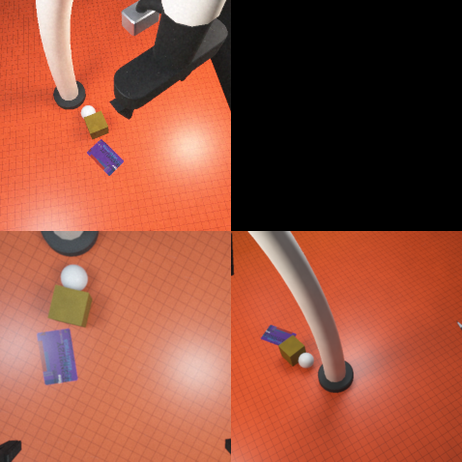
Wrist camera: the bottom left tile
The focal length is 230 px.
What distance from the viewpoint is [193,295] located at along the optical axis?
1.218 ft

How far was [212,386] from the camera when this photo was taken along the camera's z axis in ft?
1.229

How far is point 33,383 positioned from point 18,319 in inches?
4.15

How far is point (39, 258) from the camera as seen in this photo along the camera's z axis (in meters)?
0.371

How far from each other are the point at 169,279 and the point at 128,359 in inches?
5.82

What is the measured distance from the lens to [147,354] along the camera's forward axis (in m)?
0.374

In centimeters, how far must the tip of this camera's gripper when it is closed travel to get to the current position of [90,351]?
26.1

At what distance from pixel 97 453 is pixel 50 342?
0.199 metres

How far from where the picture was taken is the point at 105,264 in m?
0.371

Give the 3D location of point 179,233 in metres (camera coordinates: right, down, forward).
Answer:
(0.104, -0.186, 0.369)

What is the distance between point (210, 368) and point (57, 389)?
0.256 m

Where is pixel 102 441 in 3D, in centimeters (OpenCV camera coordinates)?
(-2.1, 15.8, 37.8)

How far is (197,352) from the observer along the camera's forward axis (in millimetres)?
373

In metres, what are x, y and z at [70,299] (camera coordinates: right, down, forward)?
(-0.064, -0.066, 0.324)

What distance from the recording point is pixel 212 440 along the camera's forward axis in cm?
37.7

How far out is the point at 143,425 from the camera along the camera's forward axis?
377 mm

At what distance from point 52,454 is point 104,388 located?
5.49 inches

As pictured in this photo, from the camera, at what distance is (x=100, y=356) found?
37.4 centimetres

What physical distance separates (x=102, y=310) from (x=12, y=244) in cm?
17.8
